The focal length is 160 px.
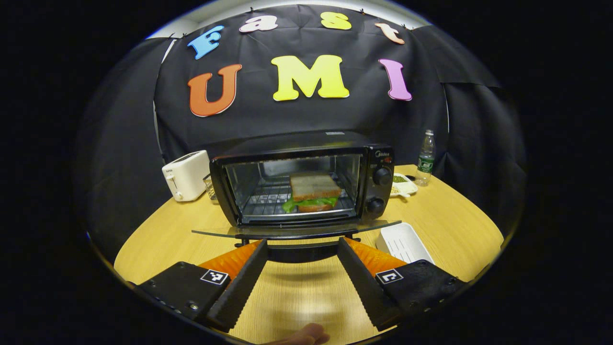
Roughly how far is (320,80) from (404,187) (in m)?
0.597

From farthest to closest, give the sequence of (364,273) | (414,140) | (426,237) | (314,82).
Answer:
1. (414,140)
2. (314,82)
3. (426,237)
4. (364,273)

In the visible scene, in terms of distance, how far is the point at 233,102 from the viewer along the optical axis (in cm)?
56.9

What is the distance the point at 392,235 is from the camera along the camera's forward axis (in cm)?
24.0

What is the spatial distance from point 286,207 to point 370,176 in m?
0.190

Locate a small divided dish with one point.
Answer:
(402,184)

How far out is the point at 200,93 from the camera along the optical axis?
0.531 m

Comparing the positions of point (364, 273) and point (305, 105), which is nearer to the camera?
point (364, 273)

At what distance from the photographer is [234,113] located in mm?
587

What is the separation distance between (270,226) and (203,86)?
31.98 inches

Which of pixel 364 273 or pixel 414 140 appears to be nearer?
pixel 364 273

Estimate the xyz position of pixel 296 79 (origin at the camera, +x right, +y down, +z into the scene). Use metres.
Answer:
(-0.037, -0.488, 0.552)

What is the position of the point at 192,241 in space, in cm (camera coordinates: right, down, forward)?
(-27.6, 18.2, 26.9)

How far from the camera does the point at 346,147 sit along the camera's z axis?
0.232 metres

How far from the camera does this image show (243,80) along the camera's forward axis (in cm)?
53.7

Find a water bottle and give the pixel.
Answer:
[425,158]

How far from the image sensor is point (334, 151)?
0.232 meters

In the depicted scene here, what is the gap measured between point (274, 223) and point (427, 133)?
21.54 inches

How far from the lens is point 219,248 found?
0.866 feet

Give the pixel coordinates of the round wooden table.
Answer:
(158,230)
